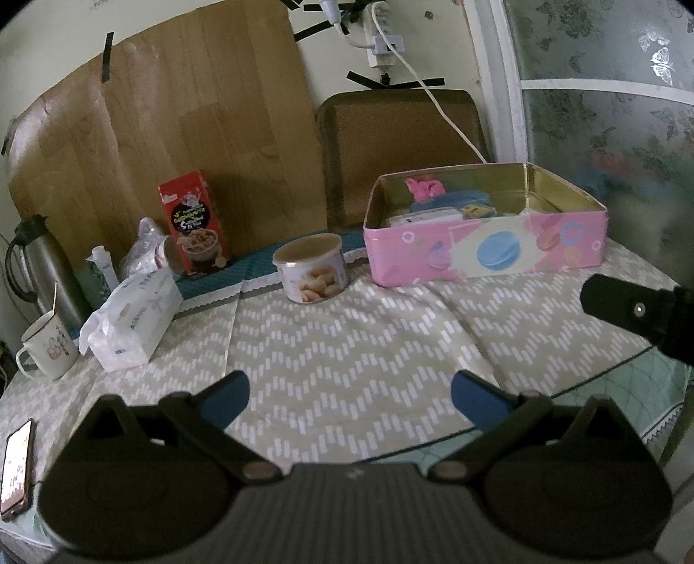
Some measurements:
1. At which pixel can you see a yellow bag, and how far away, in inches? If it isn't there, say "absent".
absent
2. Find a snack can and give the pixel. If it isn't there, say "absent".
<310, 267>
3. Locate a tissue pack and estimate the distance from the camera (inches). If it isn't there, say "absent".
<135, 321>, 12.3 inches
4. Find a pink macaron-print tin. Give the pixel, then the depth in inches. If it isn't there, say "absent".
<486, 252>, 12.2 inches
